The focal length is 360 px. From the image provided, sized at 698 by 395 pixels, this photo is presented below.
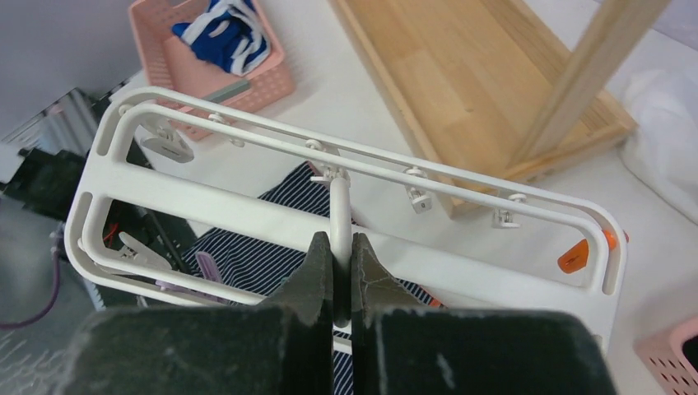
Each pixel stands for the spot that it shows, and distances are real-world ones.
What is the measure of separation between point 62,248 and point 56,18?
393 mm

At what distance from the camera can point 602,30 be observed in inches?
9.83

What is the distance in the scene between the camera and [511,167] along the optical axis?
441 mm

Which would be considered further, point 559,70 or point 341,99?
point 341,99

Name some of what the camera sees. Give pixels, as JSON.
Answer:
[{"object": "orange clip", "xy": [574, 257]}]

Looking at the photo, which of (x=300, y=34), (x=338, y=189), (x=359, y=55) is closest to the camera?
(x=338, y=189)

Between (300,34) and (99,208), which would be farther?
(300,34)

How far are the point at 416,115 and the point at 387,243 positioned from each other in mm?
346

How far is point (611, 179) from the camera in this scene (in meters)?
0.446

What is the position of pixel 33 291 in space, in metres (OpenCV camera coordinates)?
(-0.481, 0.142, 0.540)

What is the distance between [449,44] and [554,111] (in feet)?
0.933

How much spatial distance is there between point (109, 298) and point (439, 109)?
0.554m

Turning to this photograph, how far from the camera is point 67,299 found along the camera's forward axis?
524mm

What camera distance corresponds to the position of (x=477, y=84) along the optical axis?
1.733ft

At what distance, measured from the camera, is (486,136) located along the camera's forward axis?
0.494 meters

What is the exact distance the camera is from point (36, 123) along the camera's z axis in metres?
0.683

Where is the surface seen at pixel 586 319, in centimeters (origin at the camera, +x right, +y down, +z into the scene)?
(15.1, 7.6, 22.2)

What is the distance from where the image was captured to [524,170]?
419 millimetres
